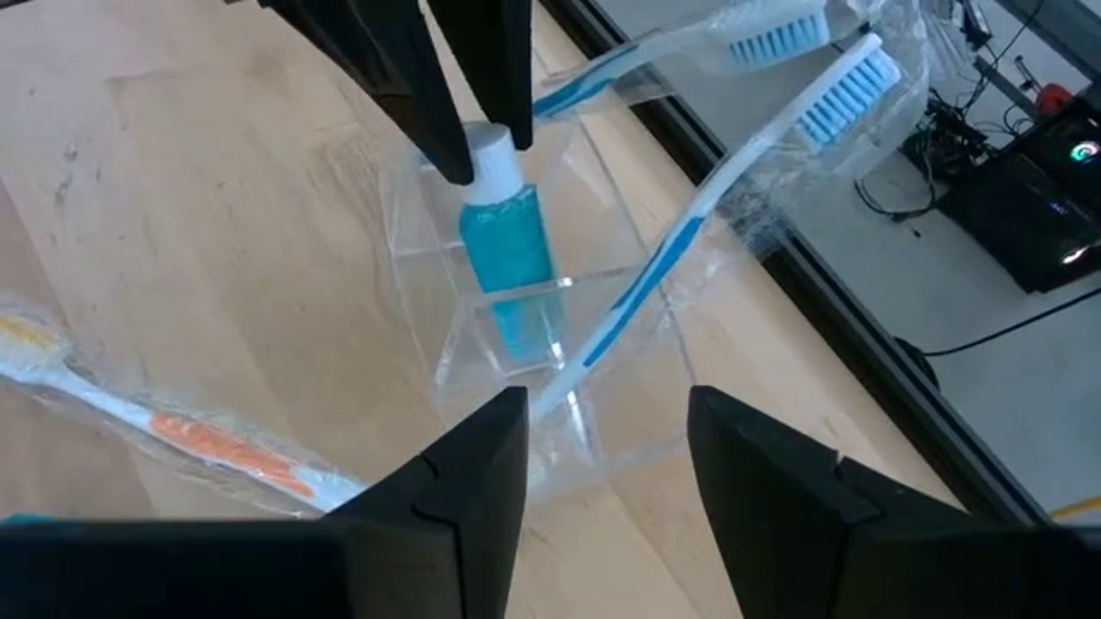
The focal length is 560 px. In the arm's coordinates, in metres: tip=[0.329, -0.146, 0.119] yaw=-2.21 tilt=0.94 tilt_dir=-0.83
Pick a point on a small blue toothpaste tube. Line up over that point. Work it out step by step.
Small blue toothpaste tube: pixel (504, 241)
Spot straight below the gripper: (496, 529)
Gap right in the picture ≈ -0.011 m
Gap up in the picture ≈ 0.092 m
Picture right, in the arm's axes = (cos(yaw), sin(yaw)) = (cos(-2.21), sin(-2.21)) = (-0.597, -0.803)
Picture up, in the arm's axes = (-sin(yaw), cos(yaw)) = (0.803, -0.597)
Move = gap right × picture right + gap up × picture up = -0.011 × (-0.597, -0.803) + 0.092 × (0.803, -0.597) = (0.080, -0.046) m
Target = tip + move = (0.329, -0.146) + (0.080, -0.046) = (0.409, -0.192) m
Distance to move = √(0.080² + (-0.046)²) = 0.092 m
Lined up to begin with (within 0.02 m)? 0.092 ≥ 0.02, so no
